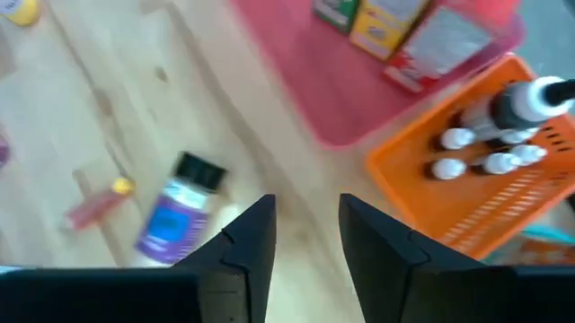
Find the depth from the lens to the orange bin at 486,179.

275 mm

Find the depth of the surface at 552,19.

295 mm

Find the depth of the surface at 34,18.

310 mm

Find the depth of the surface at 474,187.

275 mm

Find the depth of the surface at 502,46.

239 mm

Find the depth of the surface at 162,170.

292 mm

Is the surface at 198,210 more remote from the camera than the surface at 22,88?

no

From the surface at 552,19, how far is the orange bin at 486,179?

181 mm

